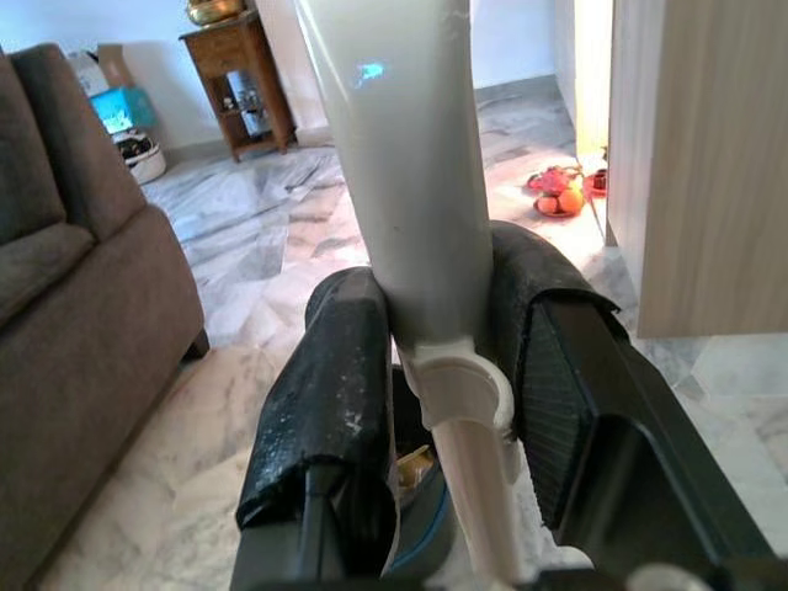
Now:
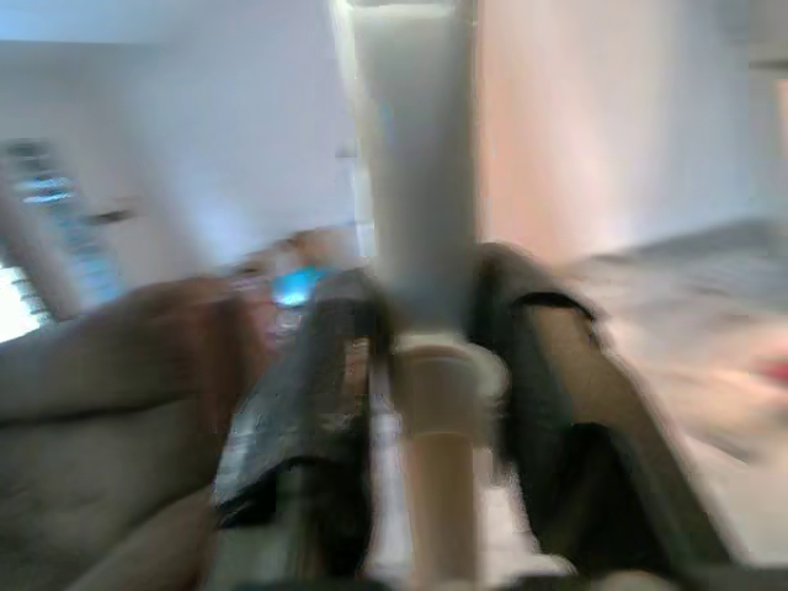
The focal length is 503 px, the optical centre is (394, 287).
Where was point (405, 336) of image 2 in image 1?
moved
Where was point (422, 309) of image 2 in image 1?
moved
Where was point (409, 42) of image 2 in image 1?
moved
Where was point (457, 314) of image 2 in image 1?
moved
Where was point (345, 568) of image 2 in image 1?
on the gripper
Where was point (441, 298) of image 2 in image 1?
moved
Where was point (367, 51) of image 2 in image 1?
moved
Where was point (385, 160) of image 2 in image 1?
moved
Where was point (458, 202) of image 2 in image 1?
moved
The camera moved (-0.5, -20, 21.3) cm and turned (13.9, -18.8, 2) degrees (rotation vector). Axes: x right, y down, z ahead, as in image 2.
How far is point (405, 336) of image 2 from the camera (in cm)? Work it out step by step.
In image 1: it moved, so can't triangulate
Depth by eye ~ 8.7 cm
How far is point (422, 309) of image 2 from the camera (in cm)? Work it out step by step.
In image 1: it moved, so can't triangulate
Depth by eye ~ 8.5 cm
